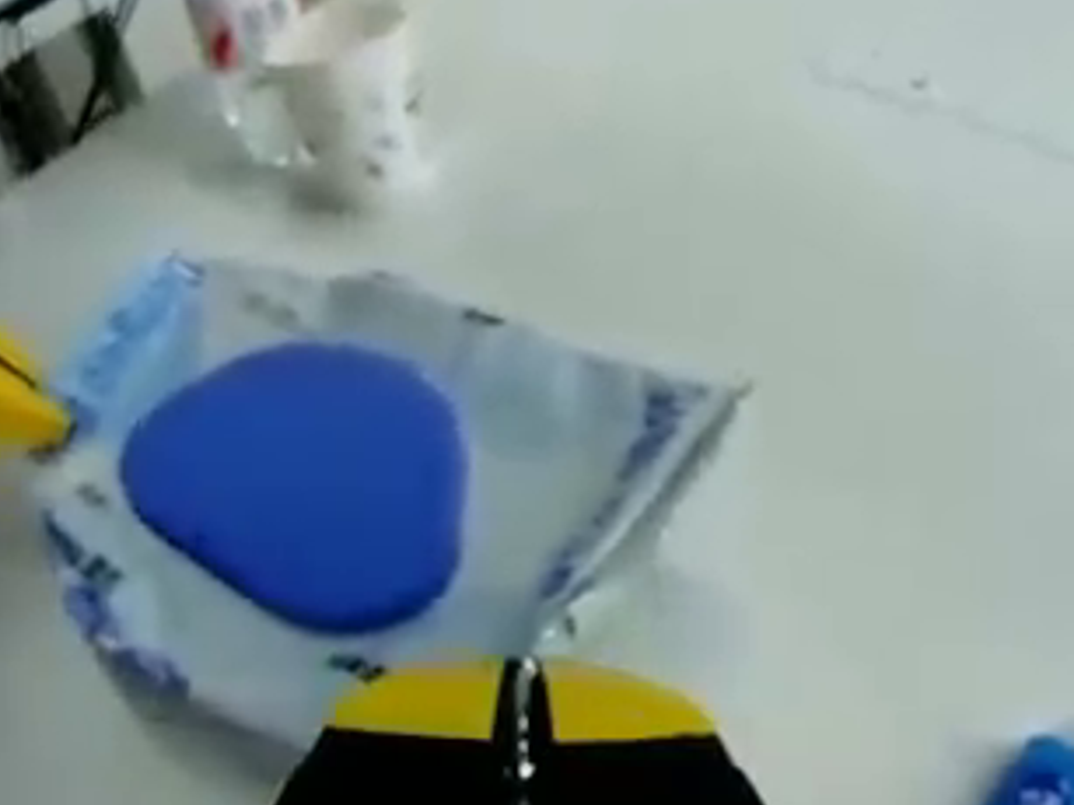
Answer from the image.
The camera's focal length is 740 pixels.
- Before I do anything, I need to know how wide the paper cup is. Give it in millimeters. Tell me briefly.
- For the paper cup, the width is 58mm.
